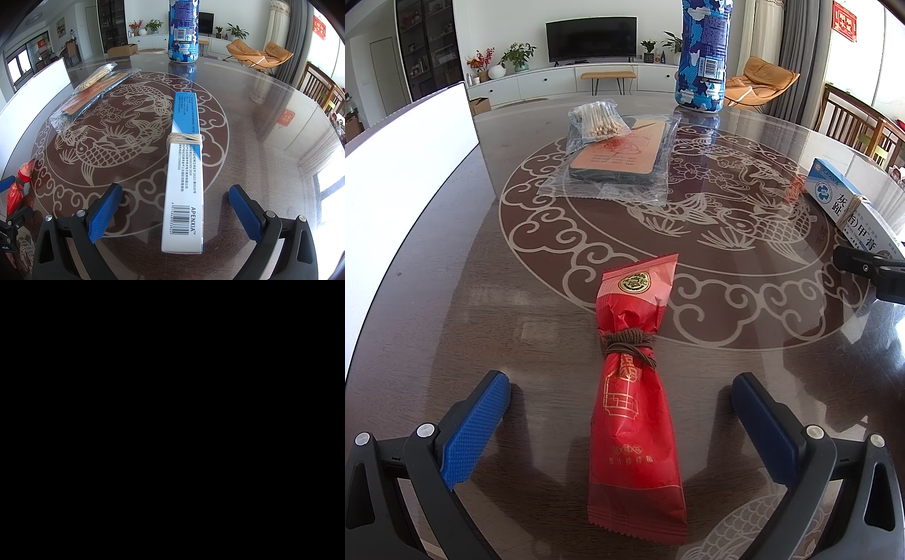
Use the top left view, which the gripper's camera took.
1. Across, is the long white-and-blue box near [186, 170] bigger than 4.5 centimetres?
No
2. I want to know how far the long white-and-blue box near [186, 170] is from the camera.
8.2 centimetres
